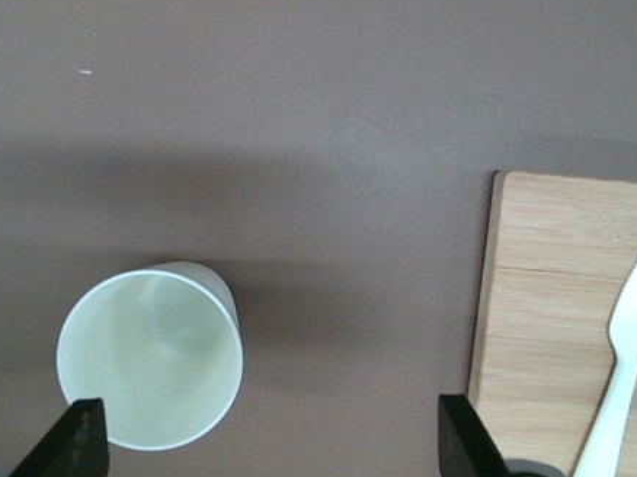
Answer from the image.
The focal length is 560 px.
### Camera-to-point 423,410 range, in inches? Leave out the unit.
12.8

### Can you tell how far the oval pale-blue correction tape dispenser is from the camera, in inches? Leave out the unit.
no oval pale-blue correction tape dispenser in this image

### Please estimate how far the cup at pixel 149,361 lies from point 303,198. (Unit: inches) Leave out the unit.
4.6

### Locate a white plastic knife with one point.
626,330

